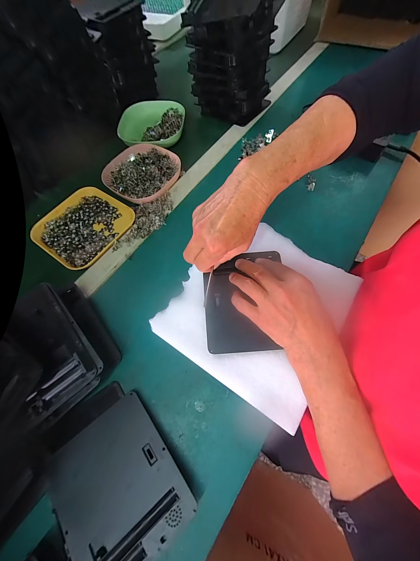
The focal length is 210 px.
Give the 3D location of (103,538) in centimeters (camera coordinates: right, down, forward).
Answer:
(-10.0, 24.2, 20.0)

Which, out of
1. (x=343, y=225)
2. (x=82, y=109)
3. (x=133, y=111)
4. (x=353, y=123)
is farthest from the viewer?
(x=133, y=111)

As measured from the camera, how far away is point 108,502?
21.2 cm

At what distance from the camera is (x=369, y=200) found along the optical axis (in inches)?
14.55

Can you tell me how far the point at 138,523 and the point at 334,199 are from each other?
0.511m

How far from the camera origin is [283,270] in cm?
25.8

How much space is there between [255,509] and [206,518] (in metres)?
0.301

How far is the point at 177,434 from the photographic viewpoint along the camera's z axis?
0.248 m

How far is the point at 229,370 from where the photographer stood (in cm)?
26.2

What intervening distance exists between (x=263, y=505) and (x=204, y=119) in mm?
867

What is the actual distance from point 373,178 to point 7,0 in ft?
2.033

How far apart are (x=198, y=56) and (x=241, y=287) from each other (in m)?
0.478

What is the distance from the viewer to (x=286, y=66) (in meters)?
0.640

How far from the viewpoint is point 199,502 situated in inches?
8.62

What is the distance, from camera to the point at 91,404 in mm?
260

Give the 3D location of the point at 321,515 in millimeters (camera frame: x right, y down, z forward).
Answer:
(252, 531, 481)

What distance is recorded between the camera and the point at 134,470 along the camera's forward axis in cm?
22.2

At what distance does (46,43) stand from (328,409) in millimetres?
642

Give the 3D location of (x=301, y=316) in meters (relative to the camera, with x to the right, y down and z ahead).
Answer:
(0.097, 0.039, 0.227)

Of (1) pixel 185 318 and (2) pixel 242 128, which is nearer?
(1) pixel 185 318

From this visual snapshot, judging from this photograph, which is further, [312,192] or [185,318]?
[312,192]

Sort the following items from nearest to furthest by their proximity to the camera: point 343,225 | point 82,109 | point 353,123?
point 353,123 → point 343,225 → point 82,109

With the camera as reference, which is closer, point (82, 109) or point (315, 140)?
point (315, 140)
